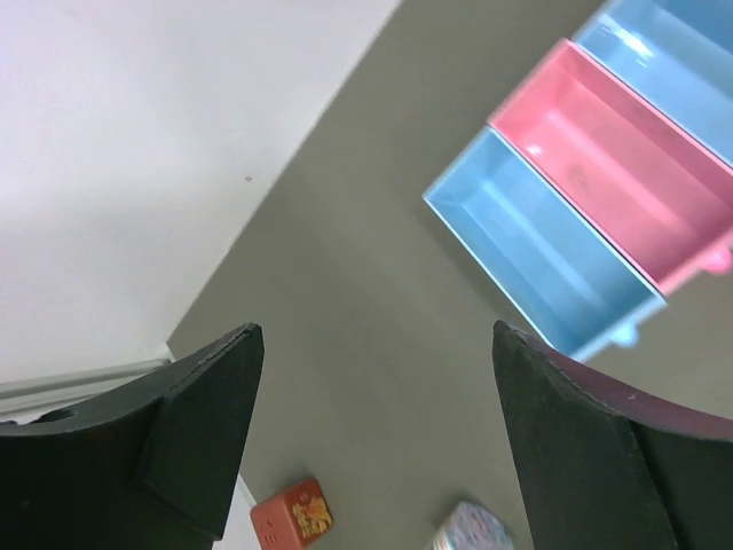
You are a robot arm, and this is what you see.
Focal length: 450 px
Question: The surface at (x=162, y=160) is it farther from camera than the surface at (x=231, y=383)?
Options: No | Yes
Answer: Yes

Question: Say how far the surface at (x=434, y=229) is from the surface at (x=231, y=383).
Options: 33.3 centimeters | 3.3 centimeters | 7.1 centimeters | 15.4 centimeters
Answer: 33.3 centimeters

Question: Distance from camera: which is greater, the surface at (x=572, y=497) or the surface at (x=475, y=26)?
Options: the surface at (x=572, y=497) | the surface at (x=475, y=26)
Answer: the surface at (x=475, y=26)

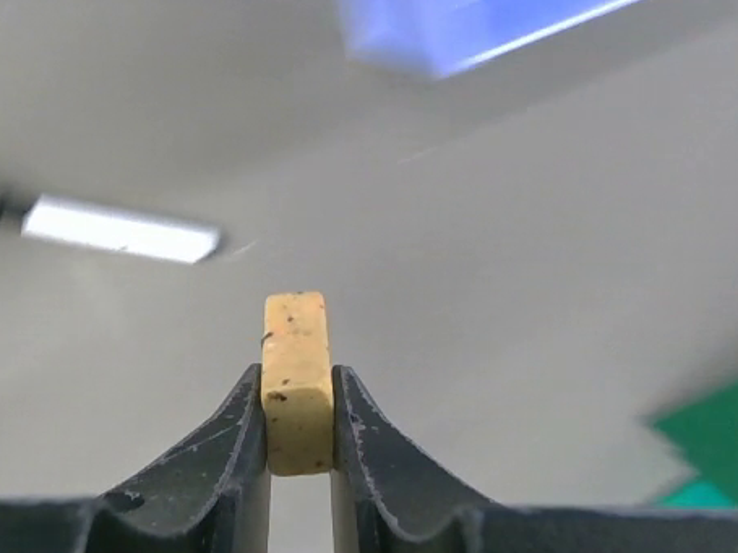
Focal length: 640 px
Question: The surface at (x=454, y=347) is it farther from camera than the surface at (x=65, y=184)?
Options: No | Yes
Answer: Yes

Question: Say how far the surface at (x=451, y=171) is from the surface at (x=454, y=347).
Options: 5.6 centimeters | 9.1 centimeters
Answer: 9.1 centimeters

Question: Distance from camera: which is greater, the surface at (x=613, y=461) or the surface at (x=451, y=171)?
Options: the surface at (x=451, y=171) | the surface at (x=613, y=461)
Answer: the surface at (x=613, y=461)

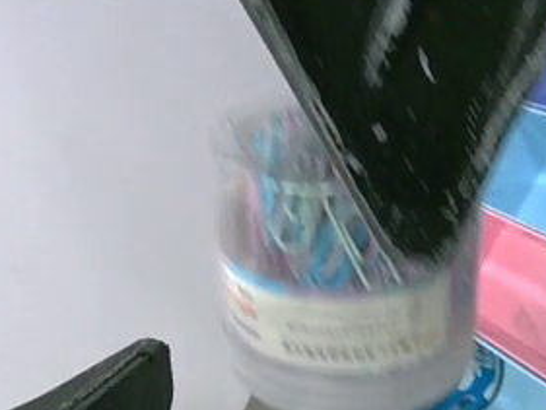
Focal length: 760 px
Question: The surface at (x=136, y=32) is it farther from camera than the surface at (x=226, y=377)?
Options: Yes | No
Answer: No

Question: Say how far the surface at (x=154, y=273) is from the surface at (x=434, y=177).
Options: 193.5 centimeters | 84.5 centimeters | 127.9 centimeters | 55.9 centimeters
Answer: 55.9 centimeters

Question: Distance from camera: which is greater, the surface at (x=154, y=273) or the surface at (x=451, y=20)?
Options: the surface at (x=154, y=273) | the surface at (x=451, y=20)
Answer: the surface at (x=154, y=273)

